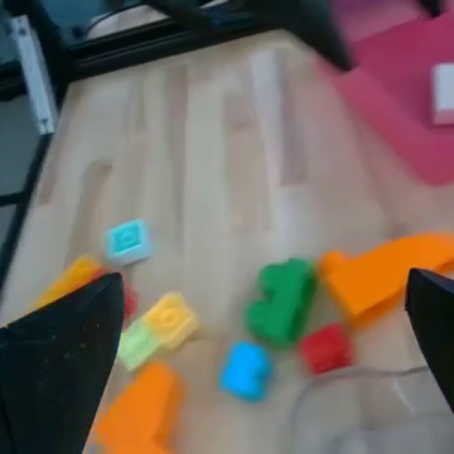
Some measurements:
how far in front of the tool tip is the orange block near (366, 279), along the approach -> 16.5 cm.
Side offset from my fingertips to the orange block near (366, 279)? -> Right: 8.1 cm.
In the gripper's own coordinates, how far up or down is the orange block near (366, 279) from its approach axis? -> Down: 8.3 cm.
